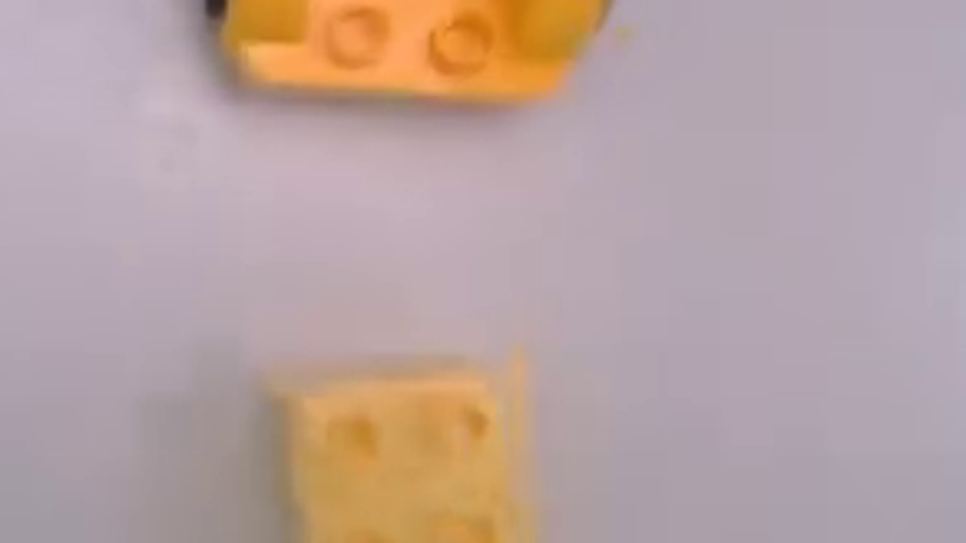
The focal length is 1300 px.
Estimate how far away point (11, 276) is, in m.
0.199
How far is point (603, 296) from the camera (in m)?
0.219
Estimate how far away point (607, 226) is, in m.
0.220
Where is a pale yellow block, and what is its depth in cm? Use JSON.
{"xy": [408, 518], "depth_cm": 18.6}
